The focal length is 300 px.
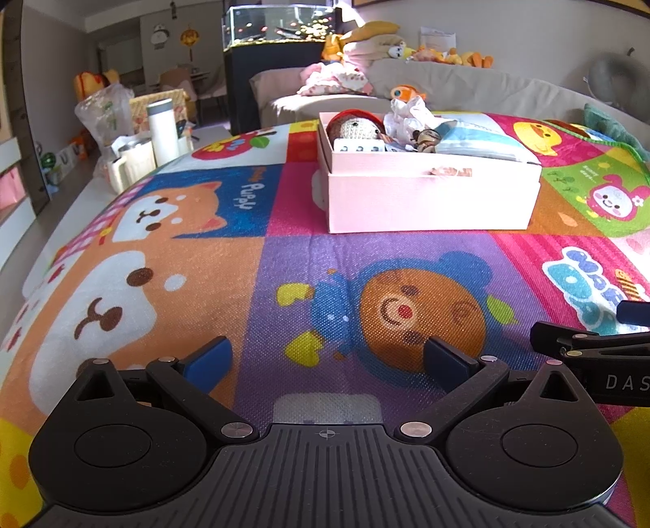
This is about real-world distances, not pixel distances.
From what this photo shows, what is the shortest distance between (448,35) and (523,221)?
5.551 feet

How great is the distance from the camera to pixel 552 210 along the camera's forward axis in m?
0.292

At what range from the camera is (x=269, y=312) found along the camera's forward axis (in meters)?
0.176

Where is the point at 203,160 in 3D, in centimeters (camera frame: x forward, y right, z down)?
(40.8, -18.2, -16.0)

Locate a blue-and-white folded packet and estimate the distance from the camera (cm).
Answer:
(483,137), 23.2 cm

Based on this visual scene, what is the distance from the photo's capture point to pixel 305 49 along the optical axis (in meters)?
1.886

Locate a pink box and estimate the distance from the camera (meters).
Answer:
[430, 199], 0.228 meters

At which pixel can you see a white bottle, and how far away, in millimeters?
[162,130], 569 millimeters

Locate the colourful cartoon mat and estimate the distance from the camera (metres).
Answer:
(284, 260), 0.217 metres

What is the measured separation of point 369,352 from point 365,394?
25 millimetres

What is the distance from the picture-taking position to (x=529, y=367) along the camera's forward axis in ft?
0.445

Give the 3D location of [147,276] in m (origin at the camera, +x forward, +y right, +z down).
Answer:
(0.198, -0.132, 0.007)

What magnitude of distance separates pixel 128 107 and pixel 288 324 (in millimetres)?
934

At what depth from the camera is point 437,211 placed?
0.236 m

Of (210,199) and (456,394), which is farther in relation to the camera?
(210,199)

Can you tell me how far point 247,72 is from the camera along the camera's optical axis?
1.857 meters

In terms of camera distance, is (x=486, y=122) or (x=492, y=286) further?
(x=486, y=122)

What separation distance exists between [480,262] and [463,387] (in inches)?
6.39

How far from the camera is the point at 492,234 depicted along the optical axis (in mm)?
245

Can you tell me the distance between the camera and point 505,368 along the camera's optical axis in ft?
0.267

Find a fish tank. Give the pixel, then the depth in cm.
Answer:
(280, 24), 183.4 cm

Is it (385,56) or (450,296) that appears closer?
(450,296)

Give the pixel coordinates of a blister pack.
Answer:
[358,145]
